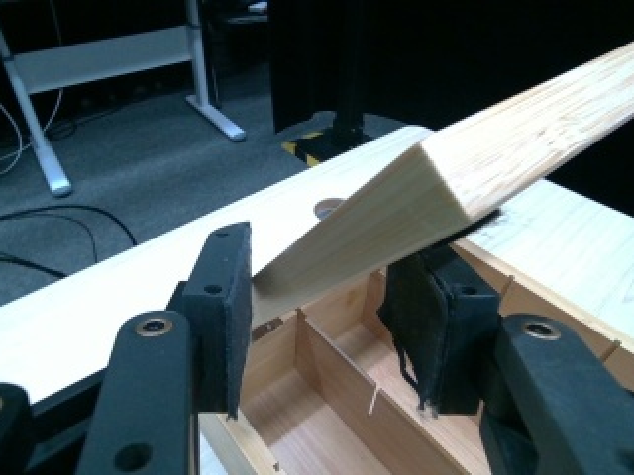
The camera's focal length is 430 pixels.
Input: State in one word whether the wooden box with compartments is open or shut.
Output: Open
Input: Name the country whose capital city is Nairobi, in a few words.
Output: Kenya
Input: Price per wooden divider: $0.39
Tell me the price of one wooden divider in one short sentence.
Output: One wooden divider costs $0.39.
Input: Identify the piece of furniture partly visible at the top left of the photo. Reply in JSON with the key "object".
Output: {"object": "desk"}
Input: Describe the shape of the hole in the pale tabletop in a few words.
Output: Round
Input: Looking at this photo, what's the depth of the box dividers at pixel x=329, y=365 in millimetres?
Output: 282 mm
